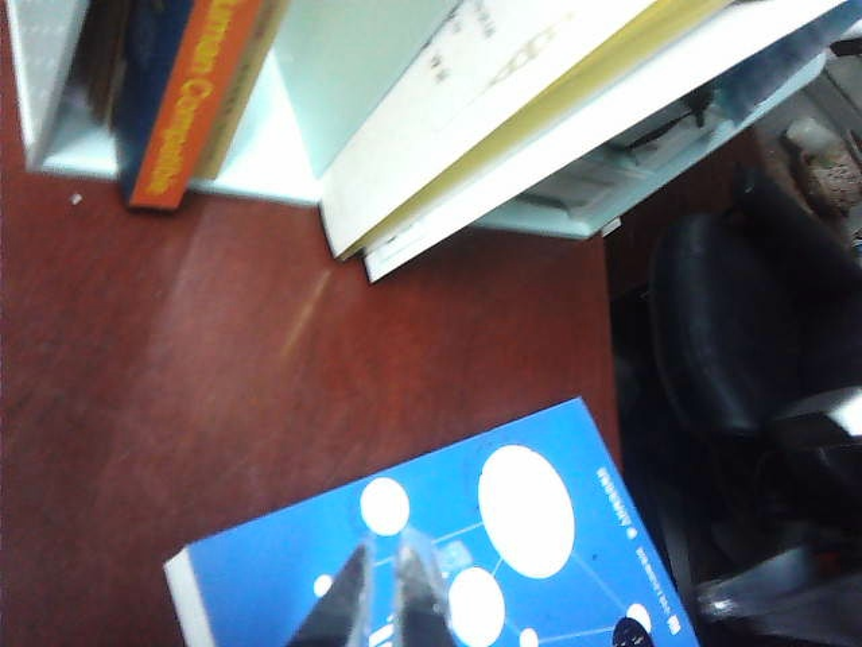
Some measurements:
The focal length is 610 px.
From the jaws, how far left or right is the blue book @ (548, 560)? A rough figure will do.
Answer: right 6cm
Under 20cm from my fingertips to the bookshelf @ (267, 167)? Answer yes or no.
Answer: no
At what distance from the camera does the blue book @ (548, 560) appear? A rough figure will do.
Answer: around 30cm
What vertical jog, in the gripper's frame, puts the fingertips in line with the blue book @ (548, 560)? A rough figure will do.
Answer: down 16cm
